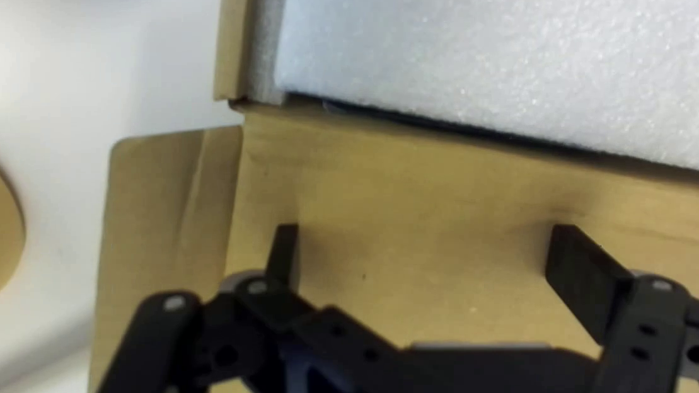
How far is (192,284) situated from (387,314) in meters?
0.070

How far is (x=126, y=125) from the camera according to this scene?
19.8 cm

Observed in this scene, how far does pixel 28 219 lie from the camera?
215mm

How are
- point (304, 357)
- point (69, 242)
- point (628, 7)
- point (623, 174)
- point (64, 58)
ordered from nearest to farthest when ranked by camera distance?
point (304, 357) → point (628, 7) → point (623, 174) → point (64, 58) → point (69, 242)

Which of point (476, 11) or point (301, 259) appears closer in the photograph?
point (476, 11)

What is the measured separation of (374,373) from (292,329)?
0.065 feet

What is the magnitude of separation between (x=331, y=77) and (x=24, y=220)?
17.4 centimetres

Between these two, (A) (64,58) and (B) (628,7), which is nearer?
(B) (628,7)

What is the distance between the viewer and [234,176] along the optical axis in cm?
15.5

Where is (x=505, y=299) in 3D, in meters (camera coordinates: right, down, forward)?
(0.055, 0.037, 0.167)

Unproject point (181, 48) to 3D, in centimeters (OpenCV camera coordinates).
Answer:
(-6.9, -6.1, 18.7)

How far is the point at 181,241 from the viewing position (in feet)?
0.496

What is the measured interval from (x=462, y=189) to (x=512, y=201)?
0.017 metres

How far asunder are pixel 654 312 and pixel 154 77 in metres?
0.188

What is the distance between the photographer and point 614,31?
0.130 m

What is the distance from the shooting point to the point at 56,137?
0.200 metres

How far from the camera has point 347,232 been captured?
16.0cm

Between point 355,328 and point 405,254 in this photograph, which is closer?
point 355,328

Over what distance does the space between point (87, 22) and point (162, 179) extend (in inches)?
3.59

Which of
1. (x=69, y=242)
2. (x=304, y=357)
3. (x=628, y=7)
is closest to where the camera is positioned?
(x=304, y=357)

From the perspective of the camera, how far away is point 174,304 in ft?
0.344

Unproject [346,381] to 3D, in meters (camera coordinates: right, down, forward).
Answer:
(0.000, 0.032, 0.081)

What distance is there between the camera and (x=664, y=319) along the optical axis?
98 mm
